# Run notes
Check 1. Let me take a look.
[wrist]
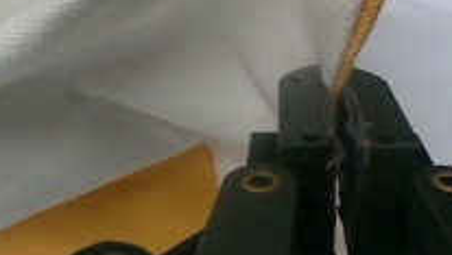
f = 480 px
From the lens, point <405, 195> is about eight centimetres away.
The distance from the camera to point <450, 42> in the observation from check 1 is thirty centimetres.
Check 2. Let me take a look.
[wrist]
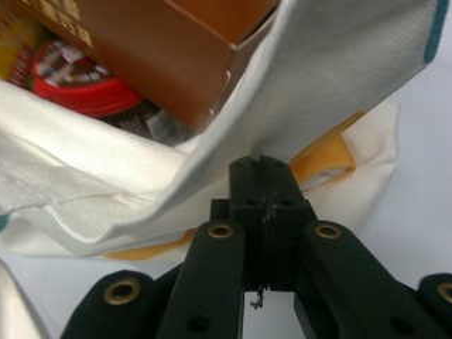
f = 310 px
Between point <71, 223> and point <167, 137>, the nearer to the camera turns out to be point <71, 223>.
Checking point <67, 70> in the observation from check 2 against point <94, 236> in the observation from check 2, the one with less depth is point <94, 236> in the observation from check 2.
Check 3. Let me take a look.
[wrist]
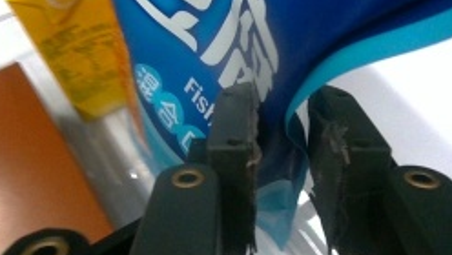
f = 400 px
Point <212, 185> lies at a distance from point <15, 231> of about thirteen centimetres.
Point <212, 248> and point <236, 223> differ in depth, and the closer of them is point <212, 248>.
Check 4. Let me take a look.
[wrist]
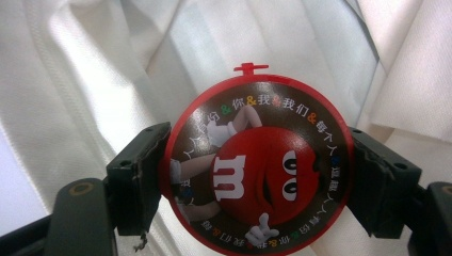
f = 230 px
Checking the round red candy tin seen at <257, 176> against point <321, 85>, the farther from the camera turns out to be point <321, 85>.
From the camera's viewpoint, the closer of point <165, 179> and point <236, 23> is point <165, 179>.
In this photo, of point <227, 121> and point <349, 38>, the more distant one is point <349, 38>.
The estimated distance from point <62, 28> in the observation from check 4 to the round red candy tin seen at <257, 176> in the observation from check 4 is ten centimetres.
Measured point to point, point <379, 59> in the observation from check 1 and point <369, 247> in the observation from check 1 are twenty-four centimetres apart.
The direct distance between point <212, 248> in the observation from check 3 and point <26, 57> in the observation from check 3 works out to twenty-eight centimetres.
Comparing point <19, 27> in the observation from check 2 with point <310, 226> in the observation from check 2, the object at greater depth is point <19, 27> in the observation from check 2.
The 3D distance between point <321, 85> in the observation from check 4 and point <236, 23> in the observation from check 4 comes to eight centimetres.
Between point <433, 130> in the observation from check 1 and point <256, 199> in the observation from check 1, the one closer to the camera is point <256, 199> in the observation from check 1.
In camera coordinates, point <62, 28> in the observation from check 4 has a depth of ten centimetres.
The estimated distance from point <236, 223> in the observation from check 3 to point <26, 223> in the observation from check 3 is twelve centimetres.
